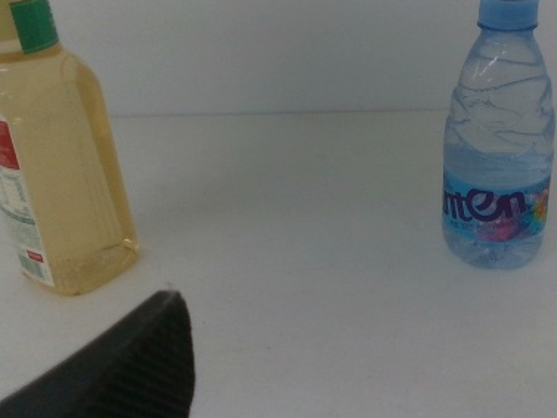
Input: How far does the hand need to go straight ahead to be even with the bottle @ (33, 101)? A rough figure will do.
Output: 23 cm.
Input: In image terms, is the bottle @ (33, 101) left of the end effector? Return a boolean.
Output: True
